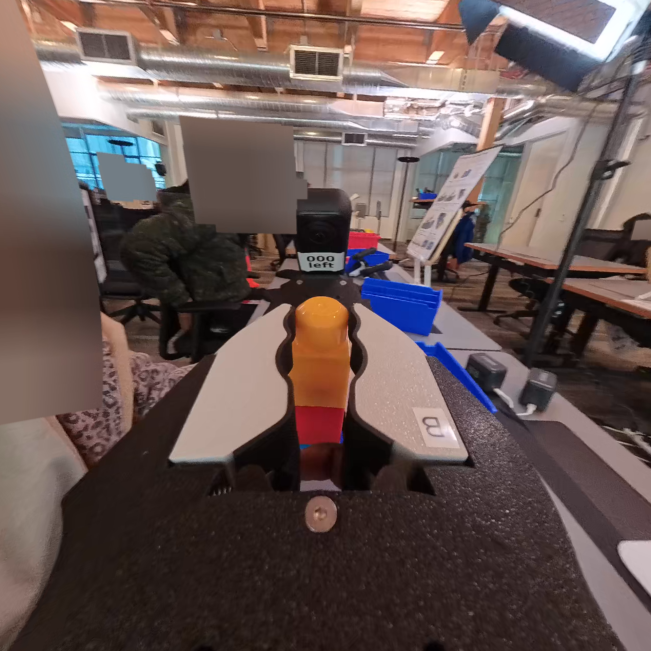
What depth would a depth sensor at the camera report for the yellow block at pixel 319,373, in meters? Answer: 0.14
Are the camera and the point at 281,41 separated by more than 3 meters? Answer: Yep
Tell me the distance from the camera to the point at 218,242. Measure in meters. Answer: 1.09
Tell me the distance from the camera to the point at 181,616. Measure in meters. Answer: 0.04
